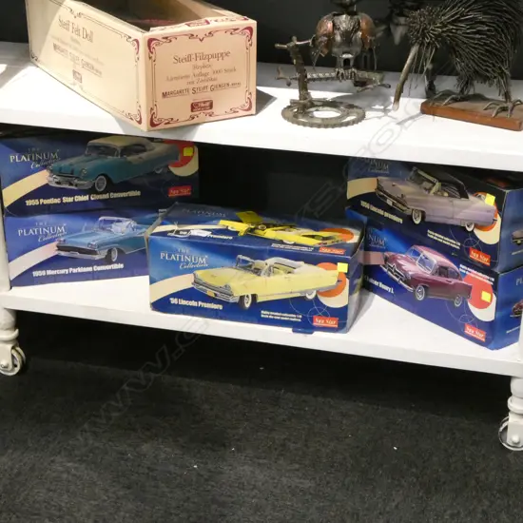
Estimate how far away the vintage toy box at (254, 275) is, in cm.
226.0
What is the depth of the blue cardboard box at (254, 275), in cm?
226.0
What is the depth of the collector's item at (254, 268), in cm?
226.0
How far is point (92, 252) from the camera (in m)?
2.279
